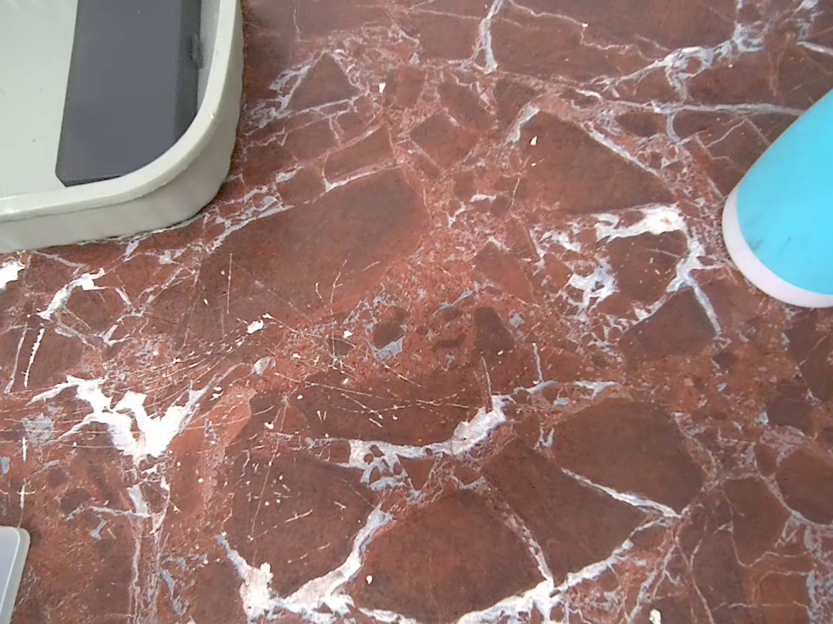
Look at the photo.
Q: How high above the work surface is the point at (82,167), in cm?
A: 3.1
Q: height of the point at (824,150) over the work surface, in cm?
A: 7.4
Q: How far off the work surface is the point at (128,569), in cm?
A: 0.0
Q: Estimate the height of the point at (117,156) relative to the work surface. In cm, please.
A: 3.1
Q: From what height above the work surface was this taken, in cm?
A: 26.9
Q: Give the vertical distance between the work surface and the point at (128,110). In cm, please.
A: 3.1
